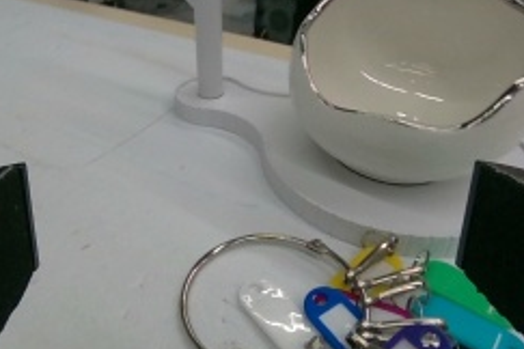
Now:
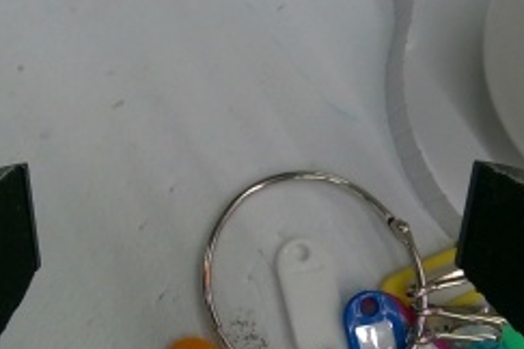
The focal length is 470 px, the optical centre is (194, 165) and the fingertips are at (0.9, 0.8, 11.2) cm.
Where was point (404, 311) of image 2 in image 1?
[348, 295]
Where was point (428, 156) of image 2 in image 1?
[318, 202]
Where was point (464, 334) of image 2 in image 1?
[398, 288]
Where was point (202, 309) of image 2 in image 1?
out of view
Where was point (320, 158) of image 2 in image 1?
[243, 231]
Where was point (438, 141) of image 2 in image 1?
[314, 190]
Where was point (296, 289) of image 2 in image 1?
[263, 314]
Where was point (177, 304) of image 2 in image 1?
out of view
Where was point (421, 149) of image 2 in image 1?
[310, 200]
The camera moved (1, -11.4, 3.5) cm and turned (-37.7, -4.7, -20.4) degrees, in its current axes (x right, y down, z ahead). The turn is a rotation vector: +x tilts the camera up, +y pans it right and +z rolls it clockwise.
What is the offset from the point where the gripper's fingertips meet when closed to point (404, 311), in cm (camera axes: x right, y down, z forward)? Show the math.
Match in image 1: (348, 295)
Lens distortion: small
Without the rotation = (348, 295) rotated by (37.7, 4.7, 20.4) degrees = (393, 36)
Shift in y = 36 - 311 = -275 px
Pixels from centre = 36 - 165 = -129 px
Depth = (focal length × move down - pixels from centre × move ahead) / shift = (470 × (-11.4) - (-129) × 3.5) / (-275) = (-5358 - (-451.5)) / (-275) = -4906.5 / (-275) = 17.8 cm
Right of the camera = (x - centre x) × depth / focal length = (404 - 194) × 17.8 / 470 = 8.0 cm
Down from the camera = (y - centre y) × depth / focal length = (311 - 165) × 17.8 / 470 = 5.5 cm
Offset = (right, down, depth) - fingertips = (8.0, 5.5, 17.8) - (0.9, 0.8, 11.2) = (7.1, 4.7, 6.6) cm
Between the fingers? no
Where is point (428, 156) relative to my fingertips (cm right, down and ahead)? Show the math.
Match in image 1: (318, 202)
Lens distortion: small
Without the rotation = (318, 202) rotated by (37.7, 4.7, 20.4) degrees = (421, -75)
Shift in y = -75 - 156 = -231 px
Pixels from centre = -75 - 165 = -240 px
Depth = (focal length × move down - pixels from centre × move ahead) / shift = (470 × (-11.4) - (-240) × 3.5) / (-231) = (-5358 - (-840)) / (-231) = -4518 / (-231) = 19.6 cm
Right of the camera = (x - centre x) × depth / focal length = (428 - 194) × 19.6 / 470 = 9.8 cm
Down from the camera = (y - centre y) × depth / focal length = (156 - 165) × 19.6 / 470 = -0.4 cm
Offset = (right, down, depth) - fingertips = (9.8, -0.4, 19.6) - (0.9, 0.8, 11.2) = (8.9, -1.2, 8.4) cm
Between the fingers? no
